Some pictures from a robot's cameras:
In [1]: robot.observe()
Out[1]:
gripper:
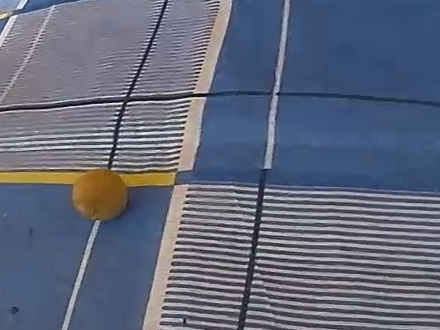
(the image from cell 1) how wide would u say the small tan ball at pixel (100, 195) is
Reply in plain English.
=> The breadth of the small tan ball at pixel (100, 195) is about 27 millimetres.
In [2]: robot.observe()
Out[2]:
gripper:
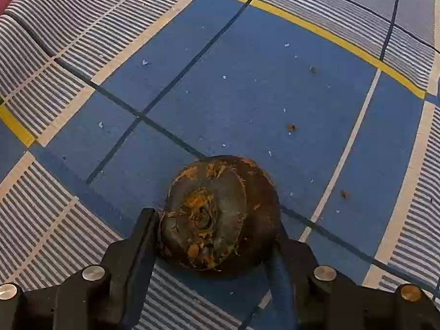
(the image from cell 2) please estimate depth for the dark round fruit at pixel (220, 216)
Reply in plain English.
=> The dark round fruit at pixel (220, 216) sits 95 millimetres from the camera.
